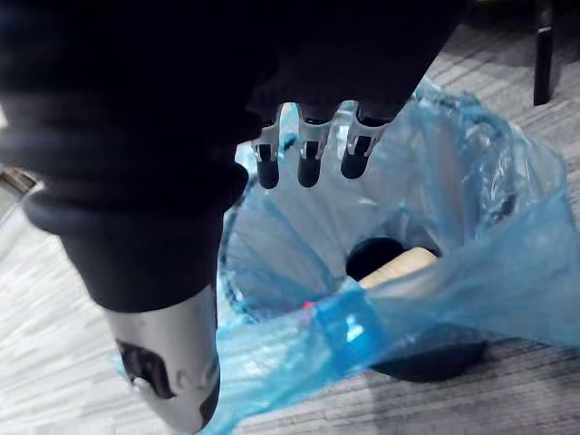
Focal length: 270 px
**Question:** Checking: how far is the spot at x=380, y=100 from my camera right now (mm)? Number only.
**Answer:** 80

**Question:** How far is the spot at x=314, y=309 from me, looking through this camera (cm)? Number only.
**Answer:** 20.1

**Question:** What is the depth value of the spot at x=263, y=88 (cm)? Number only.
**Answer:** 6.1

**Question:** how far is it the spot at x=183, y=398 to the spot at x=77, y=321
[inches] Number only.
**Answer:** 41.1

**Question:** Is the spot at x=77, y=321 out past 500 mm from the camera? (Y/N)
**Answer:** Y

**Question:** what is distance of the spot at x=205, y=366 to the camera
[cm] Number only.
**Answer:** 8.4

